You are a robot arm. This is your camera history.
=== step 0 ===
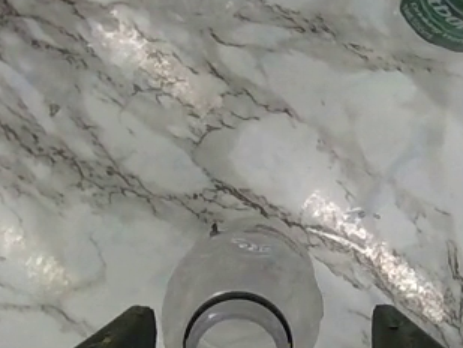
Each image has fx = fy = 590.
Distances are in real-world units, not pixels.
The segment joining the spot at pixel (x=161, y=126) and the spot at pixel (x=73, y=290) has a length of 9cm.
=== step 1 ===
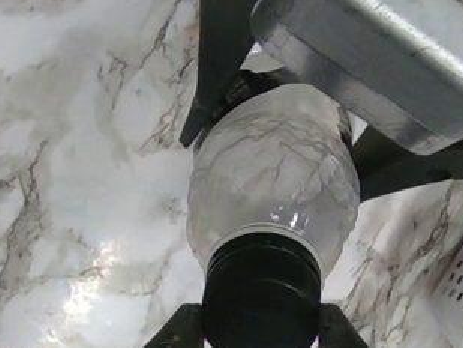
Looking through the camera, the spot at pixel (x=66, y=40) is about 34cm away.
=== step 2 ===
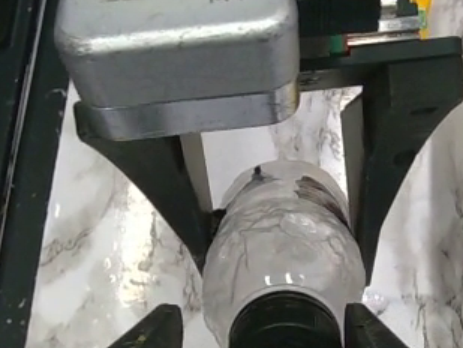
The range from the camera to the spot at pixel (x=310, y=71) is 16cm.
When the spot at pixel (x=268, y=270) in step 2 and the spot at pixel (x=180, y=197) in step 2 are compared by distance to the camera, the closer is the spot at pixel (x=268, y=270) in step 2.
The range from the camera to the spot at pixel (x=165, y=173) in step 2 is 19cm.
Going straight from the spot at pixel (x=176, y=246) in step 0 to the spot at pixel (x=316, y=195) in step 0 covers 8cm.
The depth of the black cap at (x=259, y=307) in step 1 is 13cm.
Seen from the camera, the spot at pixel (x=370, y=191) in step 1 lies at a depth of 22cm.
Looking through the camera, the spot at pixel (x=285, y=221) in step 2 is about 18cm away.
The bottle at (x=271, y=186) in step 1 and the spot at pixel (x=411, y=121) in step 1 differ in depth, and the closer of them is the spot at pixel (x=411, y=121) in step 1.
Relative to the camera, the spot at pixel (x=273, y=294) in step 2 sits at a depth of 14cm.
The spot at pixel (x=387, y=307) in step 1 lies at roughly 40cm from the camera.
